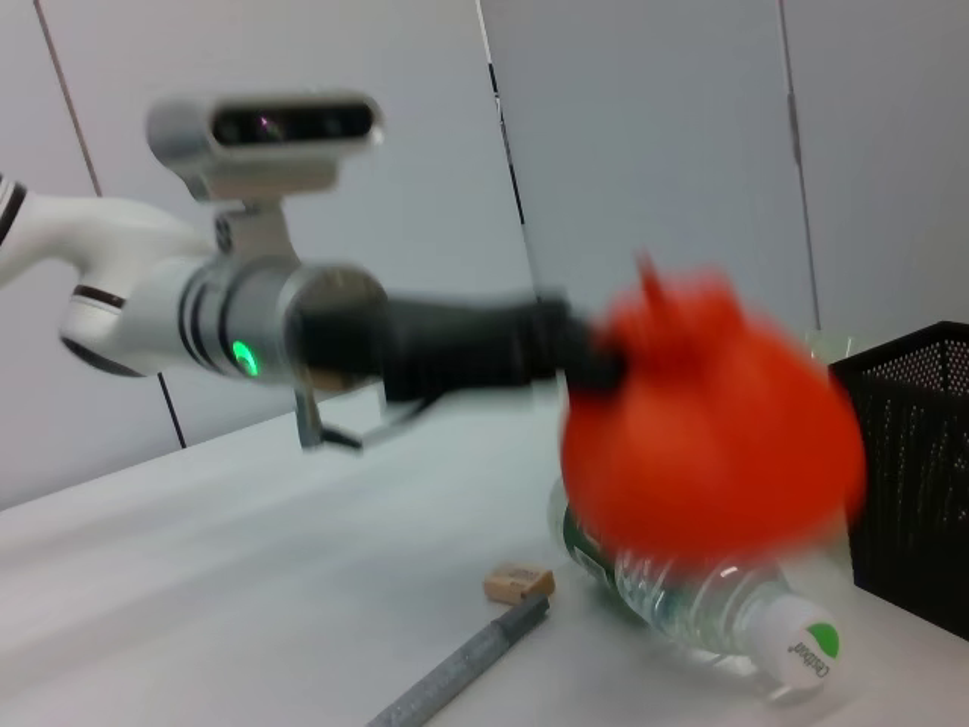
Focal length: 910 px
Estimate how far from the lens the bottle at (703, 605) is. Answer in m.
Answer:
around 0.377 m
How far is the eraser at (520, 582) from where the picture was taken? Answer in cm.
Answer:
around 47.4 cm
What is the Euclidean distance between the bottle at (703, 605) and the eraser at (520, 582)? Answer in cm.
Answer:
around 12.2 cm
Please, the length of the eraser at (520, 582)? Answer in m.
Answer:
around 0.038 m
